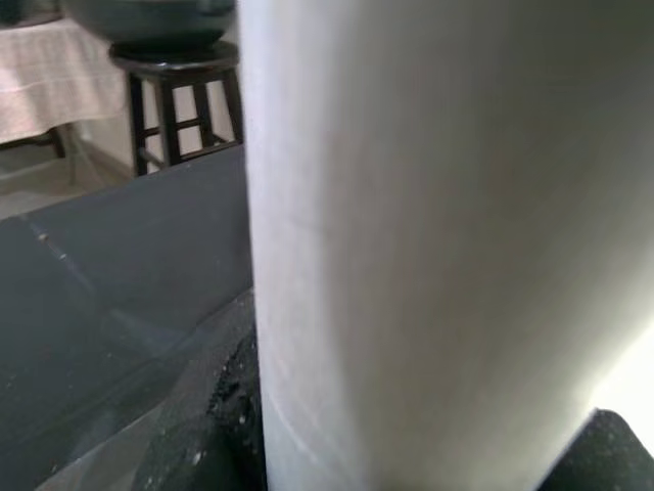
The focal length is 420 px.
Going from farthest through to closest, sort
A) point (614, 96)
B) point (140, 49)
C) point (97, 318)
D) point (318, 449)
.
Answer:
point (140, 49) > point (97, 318) > point (318, 449) > point (614, 96)

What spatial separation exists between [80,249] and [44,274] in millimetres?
28

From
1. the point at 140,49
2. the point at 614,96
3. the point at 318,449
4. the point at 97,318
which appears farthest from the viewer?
the point at 140,49

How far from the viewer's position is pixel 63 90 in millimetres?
980

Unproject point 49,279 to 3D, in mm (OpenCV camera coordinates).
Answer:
(-172, 24, 254)

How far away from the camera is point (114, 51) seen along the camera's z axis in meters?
0.833

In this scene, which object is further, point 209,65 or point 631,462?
point 209,65

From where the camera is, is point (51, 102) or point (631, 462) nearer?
point (631, 462)

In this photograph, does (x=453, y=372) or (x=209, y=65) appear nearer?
(x=453, y=372)

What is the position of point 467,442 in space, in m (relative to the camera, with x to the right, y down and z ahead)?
(0.020, 0.029, 0.058)

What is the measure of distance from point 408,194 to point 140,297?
0.241 m

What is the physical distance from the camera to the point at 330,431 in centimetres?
5.8

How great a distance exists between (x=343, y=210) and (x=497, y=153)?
0.053 feet

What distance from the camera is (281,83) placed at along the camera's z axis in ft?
0.141

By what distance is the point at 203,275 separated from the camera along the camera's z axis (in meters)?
0.267

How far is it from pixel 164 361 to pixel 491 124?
21.7cm

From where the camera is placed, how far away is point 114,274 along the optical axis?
0.261 m

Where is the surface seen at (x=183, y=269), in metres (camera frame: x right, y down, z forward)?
(-0.094, 0.019, 0.270)

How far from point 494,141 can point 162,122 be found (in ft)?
3.087

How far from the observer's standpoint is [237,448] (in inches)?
2.53

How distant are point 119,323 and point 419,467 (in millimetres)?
215

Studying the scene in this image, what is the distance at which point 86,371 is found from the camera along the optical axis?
20.8 centimetres

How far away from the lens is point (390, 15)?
0.118 ft
